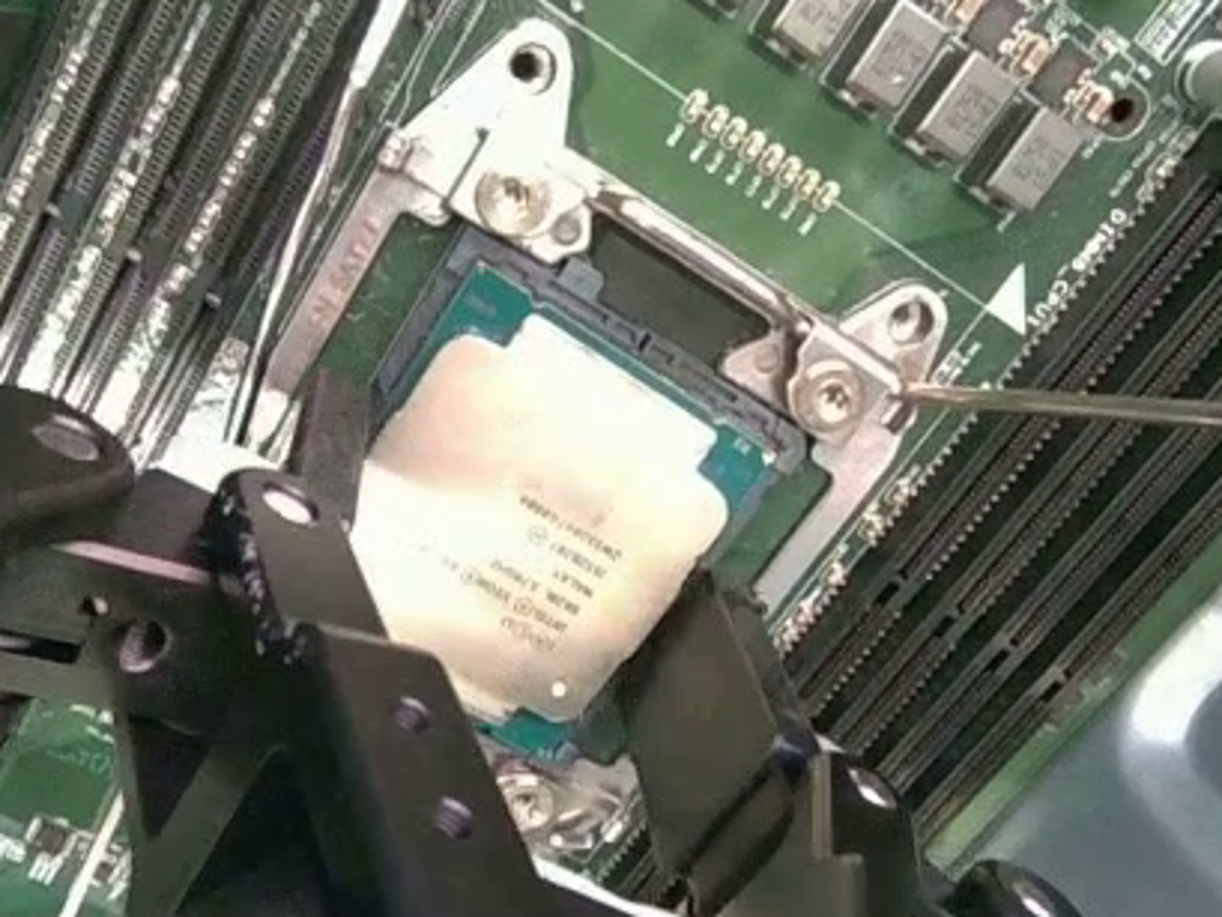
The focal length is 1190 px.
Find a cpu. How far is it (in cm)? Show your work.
Pixel: (557, 512)
Edges: (384, 432), (658, 614)
Size in the image = sqrt((658 - 384)^2 + (614 - 432)^2) = 329 px
Actual size: about 4.4 cm
Depth = focal length * actual size / size in the image = 1190 * 4.4 / 329 = 15.9 cm
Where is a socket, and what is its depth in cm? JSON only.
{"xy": [676, 273], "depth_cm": 14.3}
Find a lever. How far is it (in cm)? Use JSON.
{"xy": [1166, 416], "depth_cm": 11.1}
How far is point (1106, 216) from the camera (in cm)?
14.4
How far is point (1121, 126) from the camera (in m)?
0.14
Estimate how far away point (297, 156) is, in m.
0.14
